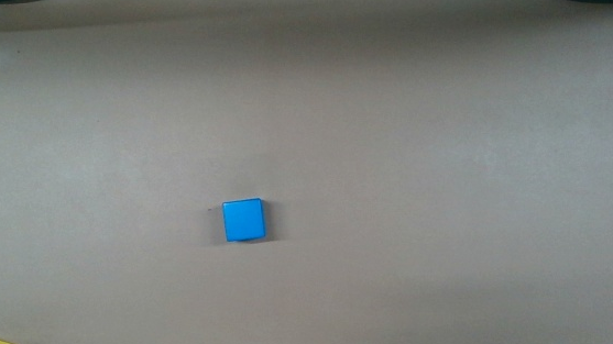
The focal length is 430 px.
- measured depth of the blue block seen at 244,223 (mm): 537
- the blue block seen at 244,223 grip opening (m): 0.05
